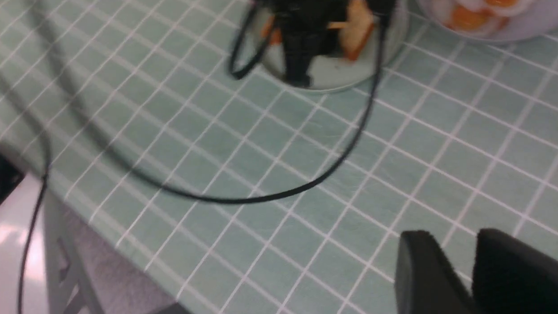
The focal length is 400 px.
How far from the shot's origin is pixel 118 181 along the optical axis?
0.495m

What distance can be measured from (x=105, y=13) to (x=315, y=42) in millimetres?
392

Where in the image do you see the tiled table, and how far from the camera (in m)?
[262,151], 0.468 m

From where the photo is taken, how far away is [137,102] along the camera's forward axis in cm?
53.6

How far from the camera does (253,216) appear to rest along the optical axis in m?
0.440

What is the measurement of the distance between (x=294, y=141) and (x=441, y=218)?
0.579ft

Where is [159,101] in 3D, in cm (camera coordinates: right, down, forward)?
(-15.3, -7.1, 52.8)

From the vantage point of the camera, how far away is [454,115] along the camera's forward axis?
434 mm

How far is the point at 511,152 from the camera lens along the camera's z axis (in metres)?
0.406

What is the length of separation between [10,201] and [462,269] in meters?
0.524

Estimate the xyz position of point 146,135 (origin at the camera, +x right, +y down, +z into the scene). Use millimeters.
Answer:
(-166, -27, 512)

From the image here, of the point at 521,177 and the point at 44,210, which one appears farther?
the point at 44,210

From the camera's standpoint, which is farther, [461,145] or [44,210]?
[44,210]

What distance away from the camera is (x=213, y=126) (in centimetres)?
49.6

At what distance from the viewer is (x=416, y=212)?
1.322 feet

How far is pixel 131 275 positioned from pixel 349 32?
1.052 metres

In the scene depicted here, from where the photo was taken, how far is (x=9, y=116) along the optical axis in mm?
576

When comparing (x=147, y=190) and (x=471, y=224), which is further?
(x=147, y=190)
